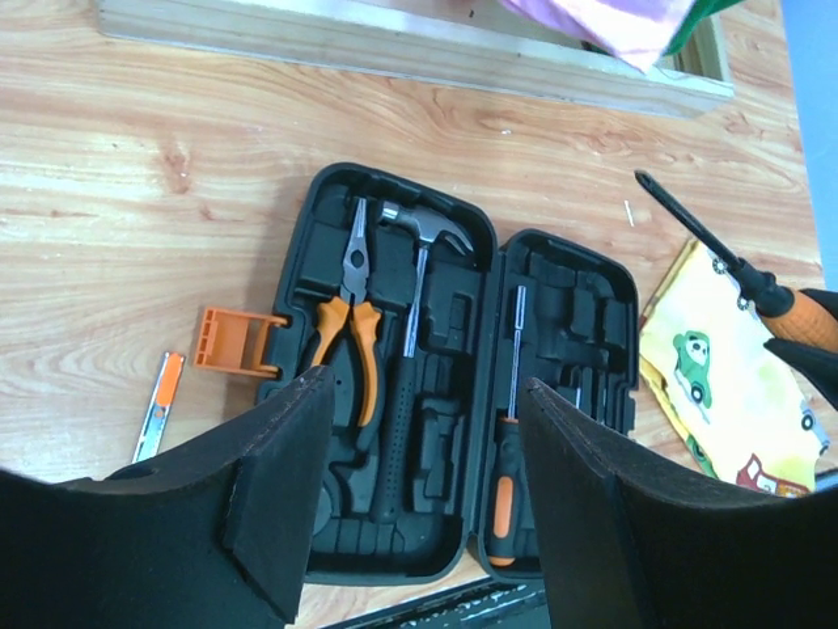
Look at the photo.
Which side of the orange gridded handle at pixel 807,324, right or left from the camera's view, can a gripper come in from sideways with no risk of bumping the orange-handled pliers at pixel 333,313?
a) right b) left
a
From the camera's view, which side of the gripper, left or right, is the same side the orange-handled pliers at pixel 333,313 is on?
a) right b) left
b
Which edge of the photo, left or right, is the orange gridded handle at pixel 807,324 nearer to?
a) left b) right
b
